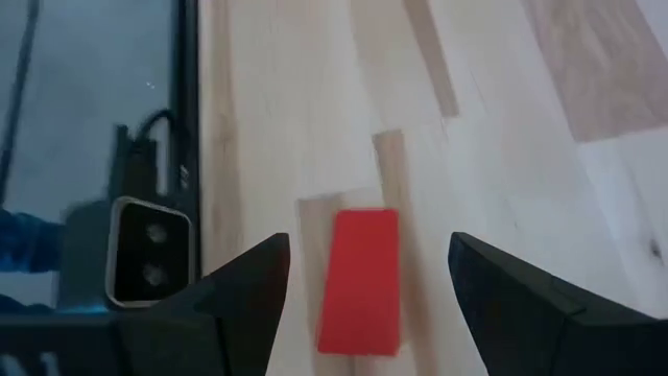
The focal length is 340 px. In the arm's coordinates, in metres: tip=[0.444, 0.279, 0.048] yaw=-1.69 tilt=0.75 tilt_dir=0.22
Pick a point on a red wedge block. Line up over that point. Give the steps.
Red wedge block: pixel (360, 277)
Going straight down, the gripper lands at: (386, 261)
Error right in the image ≈ -0.010 m
Error up in the image ≈ -0.006 m
Image right, in the arm's axes = (cos(yaw), sin(yaw)) = (cos(-1.69), sin(-1.69)) = (-0.119, -0.993)
Image up, in the arm's axes = (-sin(yaw), cos(yaw)) = (0.993, -0.119)
Move = error right · image right + error up · image up = -0.010 · (-0.119, -0.993) + (-0.006) · (0.993, -0.119) = (-0.005, 0.011) m
New position = tip + move = (0.444, 0.279) + (-0.005, 0.011) = (0.439, 0.290) m
Distance to move = √((-0.005)² + 0.011²) = 0.012 m
Lined up before moving (within 0.02 m)? 0.012 < 0.02, so yes
